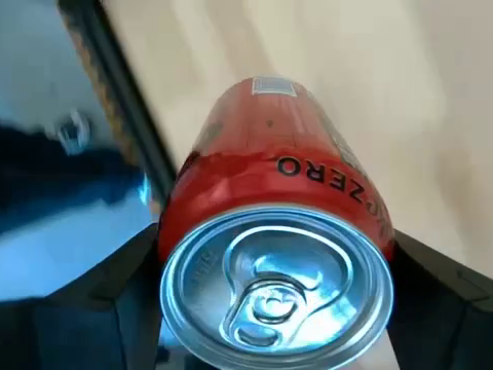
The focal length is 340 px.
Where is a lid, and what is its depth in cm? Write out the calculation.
Position in the image: (275, 291)
Edges: (161, 287), (391, 287)
Apparent size = 391 - 161 = 230 px
True size ≈ 5.2 cm
Distance from the camera = focal length * true size / apparent size = 340 * 5.2 / 230 = 7.7 cm
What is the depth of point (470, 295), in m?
0.07
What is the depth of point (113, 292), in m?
0.06
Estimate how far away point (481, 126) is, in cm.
21.0
